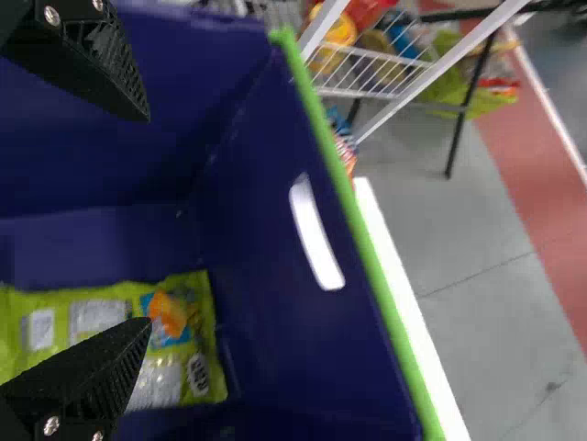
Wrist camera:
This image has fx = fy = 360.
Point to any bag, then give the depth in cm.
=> x=197, y=367, 44 cm
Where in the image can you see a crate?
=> x=267, y=202
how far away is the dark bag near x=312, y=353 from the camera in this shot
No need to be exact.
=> no dark bag in this image
